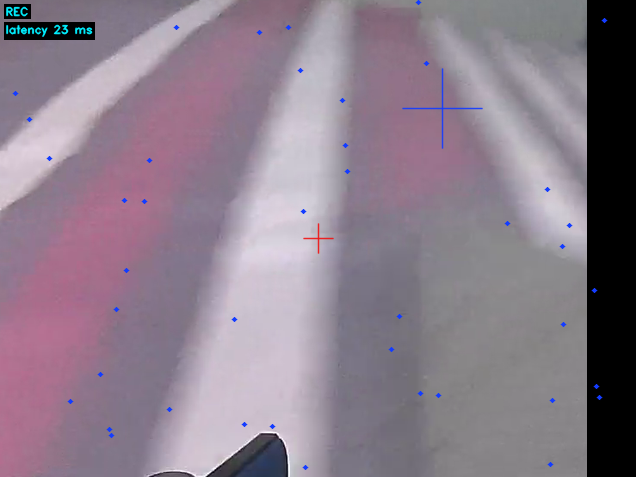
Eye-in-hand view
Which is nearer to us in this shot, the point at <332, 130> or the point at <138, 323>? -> the point at <138, 323>
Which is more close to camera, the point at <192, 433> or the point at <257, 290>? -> the point at <192, 433>
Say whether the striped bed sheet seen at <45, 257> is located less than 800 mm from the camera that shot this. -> yes
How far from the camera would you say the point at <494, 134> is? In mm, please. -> 694 mm
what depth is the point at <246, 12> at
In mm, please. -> 1077 mm
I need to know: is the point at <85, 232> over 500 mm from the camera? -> no
